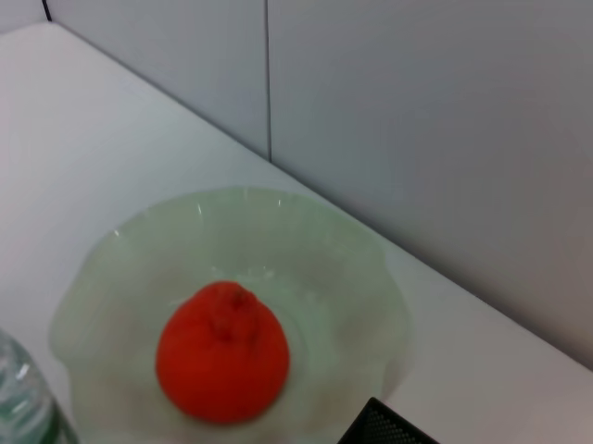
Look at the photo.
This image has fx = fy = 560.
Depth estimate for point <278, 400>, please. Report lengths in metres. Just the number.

0.363

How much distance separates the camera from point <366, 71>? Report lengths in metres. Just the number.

0.399

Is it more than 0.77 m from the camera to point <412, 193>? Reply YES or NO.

NO

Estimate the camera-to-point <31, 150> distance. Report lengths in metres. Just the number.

0.545

